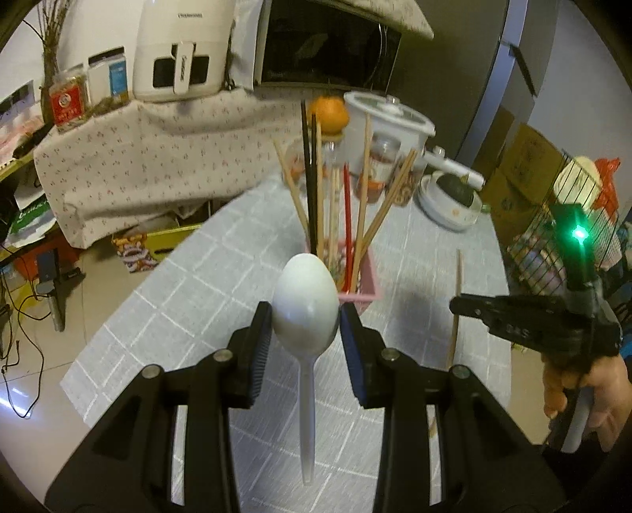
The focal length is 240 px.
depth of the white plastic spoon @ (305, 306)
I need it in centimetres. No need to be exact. Roughly 11cm.
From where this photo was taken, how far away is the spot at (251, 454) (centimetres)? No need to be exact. Roughly 18cm.
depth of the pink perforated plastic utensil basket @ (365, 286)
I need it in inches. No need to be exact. Roughly 10in.
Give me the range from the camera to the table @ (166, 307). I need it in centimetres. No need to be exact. Roughly 28cm.
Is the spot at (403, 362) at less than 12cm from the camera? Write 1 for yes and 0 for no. 1
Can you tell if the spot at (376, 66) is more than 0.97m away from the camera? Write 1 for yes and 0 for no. 0
